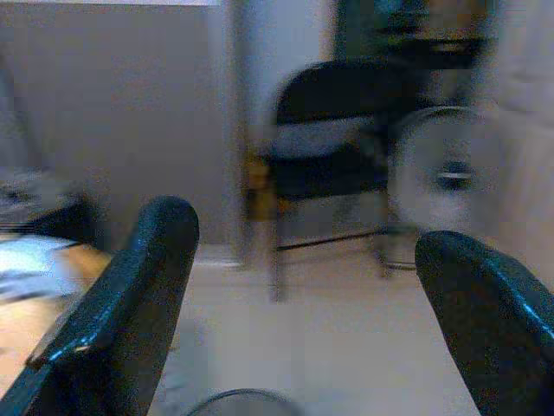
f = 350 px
**Question:** Using depth, how far is the surface at (x=329, y=401) from the surface at (x=463, y=268), in millimetres? Just the number.
**Answer:** 870

**Question:** Okay, the surface at (x=40, y=298) versus the surface at (x=497, y=304): which one's closer to the camera?
**Answer:** surface at (x=497, y=304)

**Question:** Give the depth of the surface at (x=191, y=30) relative to the camera. Measure in millimetres. Just the number.
**Answer:** 881

**Question:** Which is farther out, the surface at (x=463, y=268) or the surface at (x=329, y=401)?
**Answer:** surface at (x=329, y=401)

**Question:** Would the surface at (x=460, y=360) be more than 190 millimeters from the camera in this shot? True or false?
**Answer:** false

